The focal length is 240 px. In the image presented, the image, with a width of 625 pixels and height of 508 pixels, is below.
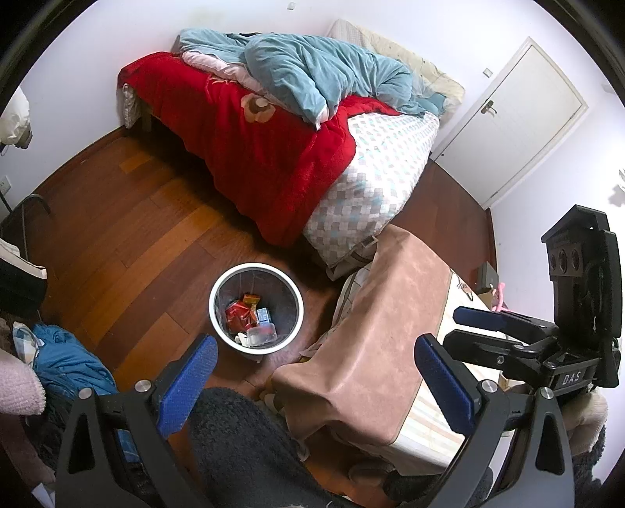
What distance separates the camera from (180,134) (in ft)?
2.627

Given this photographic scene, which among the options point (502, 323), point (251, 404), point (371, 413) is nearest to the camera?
point (502, 323)

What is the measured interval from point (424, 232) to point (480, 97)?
5.376 feet

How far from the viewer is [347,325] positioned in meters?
0.548

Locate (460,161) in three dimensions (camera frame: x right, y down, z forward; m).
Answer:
(1.581, -1.117, 2.066)

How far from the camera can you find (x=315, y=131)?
2.042 ft

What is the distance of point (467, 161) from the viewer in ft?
6.624

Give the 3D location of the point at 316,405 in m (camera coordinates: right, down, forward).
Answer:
(0.005, 0.268, 0.402)

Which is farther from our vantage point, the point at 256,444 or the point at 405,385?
the point at 405,385

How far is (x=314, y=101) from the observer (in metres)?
0.558

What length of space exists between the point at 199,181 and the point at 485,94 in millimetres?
2548

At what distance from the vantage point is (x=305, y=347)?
84.0cm

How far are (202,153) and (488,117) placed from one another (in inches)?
98.35

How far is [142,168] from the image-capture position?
0.902m

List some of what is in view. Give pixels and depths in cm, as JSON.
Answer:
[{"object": "wastebasket", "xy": [214, 313], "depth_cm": 52.8}]

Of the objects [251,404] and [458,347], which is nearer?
[458,347]

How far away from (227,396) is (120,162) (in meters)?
1.267

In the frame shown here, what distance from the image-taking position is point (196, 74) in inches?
25.46
